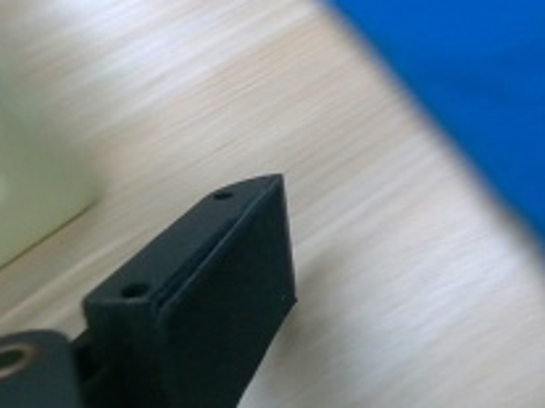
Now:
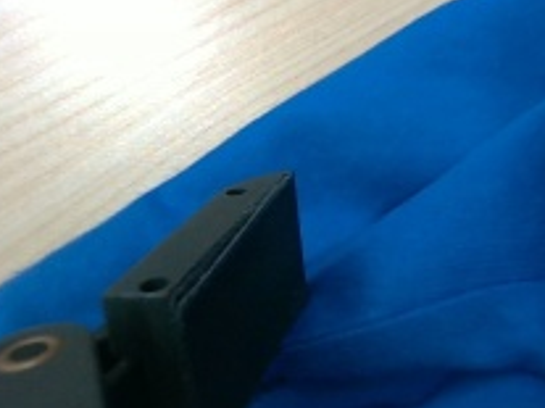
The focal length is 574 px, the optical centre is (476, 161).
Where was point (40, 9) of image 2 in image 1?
out of view
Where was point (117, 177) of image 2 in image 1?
out of view
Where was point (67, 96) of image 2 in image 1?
out of view
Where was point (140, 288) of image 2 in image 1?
on the gripper
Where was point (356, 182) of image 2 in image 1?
out of view
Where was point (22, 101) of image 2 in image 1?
out of view
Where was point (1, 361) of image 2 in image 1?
on the gripper
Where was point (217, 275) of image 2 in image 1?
on the gripper
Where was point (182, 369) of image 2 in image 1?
on the gripper
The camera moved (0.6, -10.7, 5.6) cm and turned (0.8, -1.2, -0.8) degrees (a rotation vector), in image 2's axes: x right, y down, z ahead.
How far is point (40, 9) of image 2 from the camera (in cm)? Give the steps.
In image 1: out of view, so can't triangulate
Depth by eye: about 15.6 cm
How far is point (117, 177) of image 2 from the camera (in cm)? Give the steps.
In image 1: out of view, so can't triangulate
Depth by eye: about 12.7 cm
